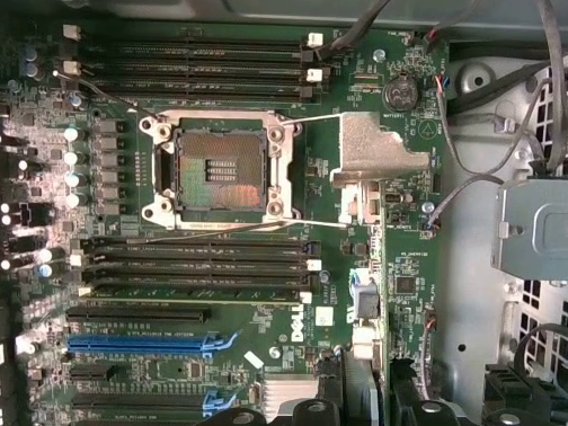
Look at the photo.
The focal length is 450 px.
Determine whether the square processor socket is narrower than 2 cm.
no
